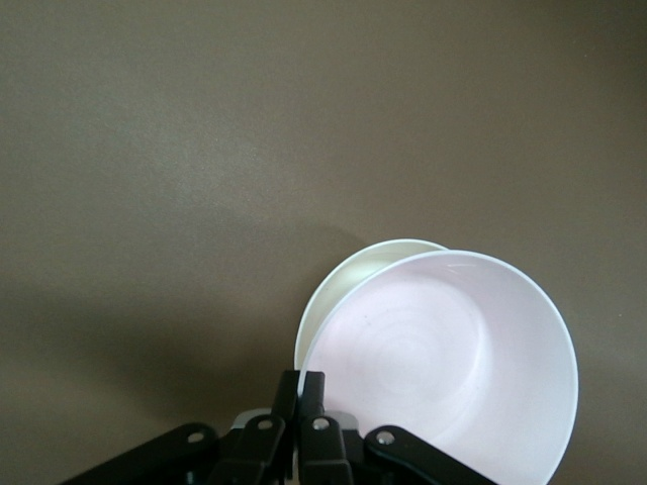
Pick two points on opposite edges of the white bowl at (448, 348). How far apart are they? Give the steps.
Real span ≈ 10.3 cm
Edge pixels: (331, 311), (576, 399)
Span in the image = √((576 - 331)² + (399 - 311)²) = 260 px
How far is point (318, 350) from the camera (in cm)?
18.0
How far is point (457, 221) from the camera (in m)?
0.26
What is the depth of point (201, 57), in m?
0.22
